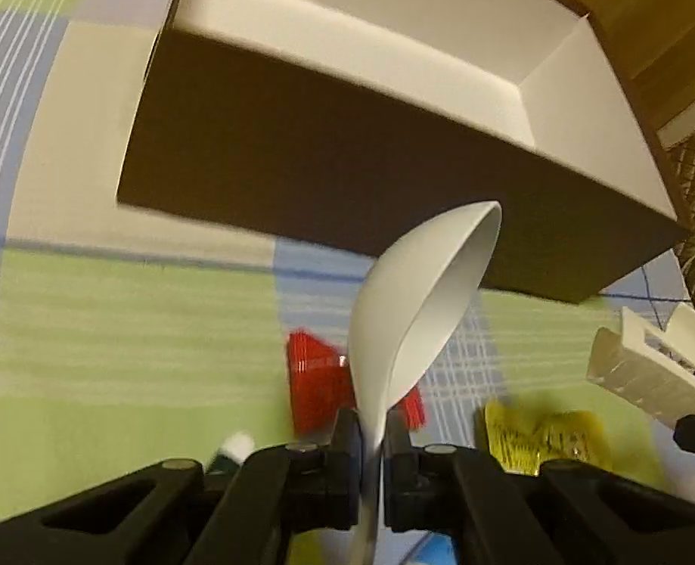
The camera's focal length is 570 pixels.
How far does the camera sit from the spot at 79,539, in centimetres?
6.5 cm
The spot at 26,473 is how far from the camera, in centimetres?
20.0 cm
Is the spot at 234,298 out past 20 cm from the camera?
yes
nearer the camera? the spot at 259,27 or the spot at 184,255
the spot at 184,255
Give me the depth of the spot at 125,380. Measure in centimetres.
24.1 cm
How far does the spot at 234,298 sit from the spot at 79,539, in centimetres?
22.6 cm
From the camera, how far is the spot at 430,85, in centimetres?
45.4 cm
How far apart, point to point, are the spot at 125,380 and the spot at 26,473, in centimetres?
6.4 cm
